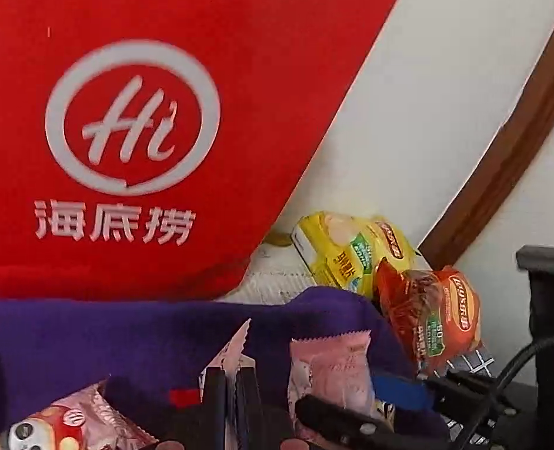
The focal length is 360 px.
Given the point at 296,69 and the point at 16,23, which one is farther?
the point at 296,69

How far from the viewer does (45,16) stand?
0.103 m

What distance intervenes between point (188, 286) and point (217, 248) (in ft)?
0.133

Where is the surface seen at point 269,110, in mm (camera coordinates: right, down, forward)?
(-3, -60, 182)

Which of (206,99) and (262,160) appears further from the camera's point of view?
(262,160)

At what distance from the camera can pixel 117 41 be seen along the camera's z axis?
0.411 feet

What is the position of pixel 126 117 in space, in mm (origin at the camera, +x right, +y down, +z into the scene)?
(-66, -51, 151)

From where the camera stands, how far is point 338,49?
17.1cm

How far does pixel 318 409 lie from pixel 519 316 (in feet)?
1.778

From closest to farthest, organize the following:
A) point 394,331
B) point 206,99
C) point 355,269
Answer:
point 206,99, point 394,331, point 355,269

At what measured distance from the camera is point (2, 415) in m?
0.139

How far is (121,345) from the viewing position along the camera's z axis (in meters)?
0.208

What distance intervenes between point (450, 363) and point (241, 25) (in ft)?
1.322

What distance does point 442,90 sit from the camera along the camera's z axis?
1.329 feet

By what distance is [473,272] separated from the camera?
1.970 ft

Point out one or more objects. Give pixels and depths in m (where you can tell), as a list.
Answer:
- flat pale pink snack wrapper (232, 357)
- purple felt storage bin (128, 336): 0.211 m

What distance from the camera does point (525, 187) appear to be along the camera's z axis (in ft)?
1.699

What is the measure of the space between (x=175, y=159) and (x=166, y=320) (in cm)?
11.0
